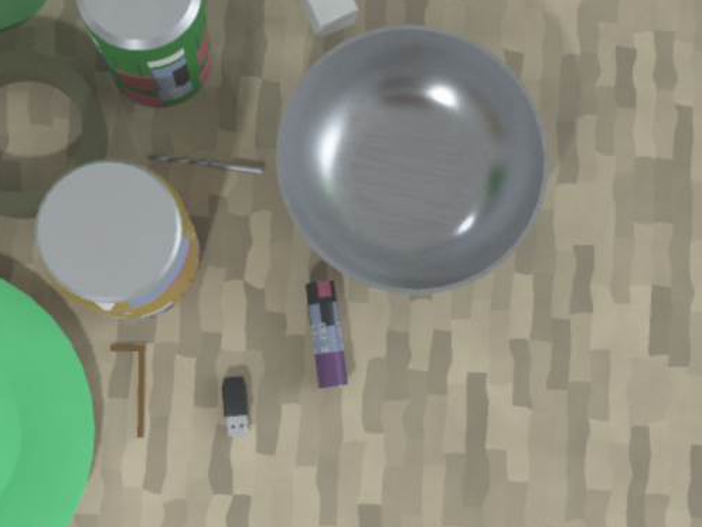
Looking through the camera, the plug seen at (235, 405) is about 63.6 centimeters away.
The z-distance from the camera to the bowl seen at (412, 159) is 66.9 centimeters.
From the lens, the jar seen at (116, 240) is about 54.1 centimeters away.
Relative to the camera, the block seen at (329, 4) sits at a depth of 65.3 centimeters.
